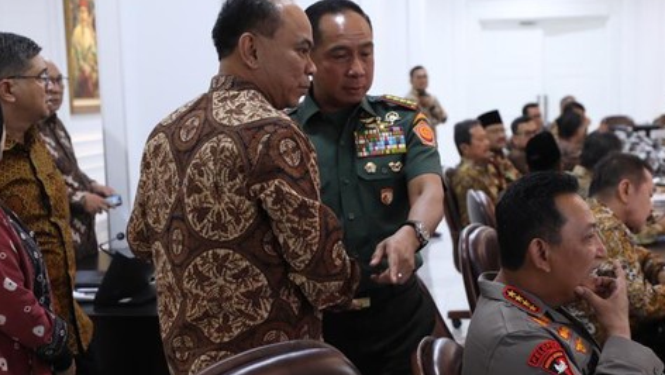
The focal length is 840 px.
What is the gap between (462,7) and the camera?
12.1 metres

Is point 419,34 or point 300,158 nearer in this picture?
point 300,158

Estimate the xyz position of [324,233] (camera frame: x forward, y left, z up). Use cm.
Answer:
(151, 1, -8)

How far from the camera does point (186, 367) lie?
159cm

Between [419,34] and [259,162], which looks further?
[419,34]

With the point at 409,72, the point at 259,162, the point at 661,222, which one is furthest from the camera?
the point at 409,72

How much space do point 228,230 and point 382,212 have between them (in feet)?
1.98

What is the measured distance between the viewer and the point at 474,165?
437 centimetres

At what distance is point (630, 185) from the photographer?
2.63m

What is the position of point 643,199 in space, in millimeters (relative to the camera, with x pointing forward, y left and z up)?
(2646, -988, -38)

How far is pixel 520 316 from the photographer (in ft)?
4.80

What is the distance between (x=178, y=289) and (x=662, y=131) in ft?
26.9

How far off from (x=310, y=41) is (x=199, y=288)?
1.67 feet

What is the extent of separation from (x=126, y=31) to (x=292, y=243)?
1716 mm

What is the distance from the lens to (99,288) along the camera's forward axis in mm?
2452

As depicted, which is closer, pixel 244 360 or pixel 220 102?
pixel 244 360

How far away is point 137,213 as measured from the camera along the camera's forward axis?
5.64ft

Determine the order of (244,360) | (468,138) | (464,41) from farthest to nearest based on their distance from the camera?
(464,41) → (468,138) → (244,360)

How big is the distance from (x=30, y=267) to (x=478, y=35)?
433 inches

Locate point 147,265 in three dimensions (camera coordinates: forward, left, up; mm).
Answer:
(2436, 532, -225)

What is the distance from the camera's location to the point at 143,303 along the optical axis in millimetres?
2409

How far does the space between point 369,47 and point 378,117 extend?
0.18 metres

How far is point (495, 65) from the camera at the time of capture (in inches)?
484
